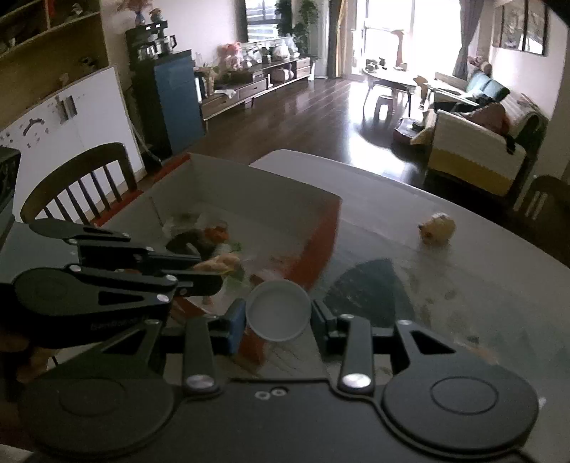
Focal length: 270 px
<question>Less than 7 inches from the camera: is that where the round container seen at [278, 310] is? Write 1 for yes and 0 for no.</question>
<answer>1</answer>
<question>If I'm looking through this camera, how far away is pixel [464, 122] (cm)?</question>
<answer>approximately 129.2 centimetres</answer>
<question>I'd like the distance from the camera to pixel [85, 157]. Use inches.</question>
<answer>approximately 27.8 inches</answer>
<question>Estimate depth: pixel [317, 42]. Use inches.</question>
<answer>approximately 135.0 inches</answer>
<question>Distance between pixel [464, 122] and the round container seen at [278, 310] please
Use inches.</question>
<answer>approximately 73.8 inches</answer>
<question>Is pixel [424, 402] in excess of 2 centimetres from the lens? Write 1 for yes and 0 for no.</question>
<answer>1</answer>
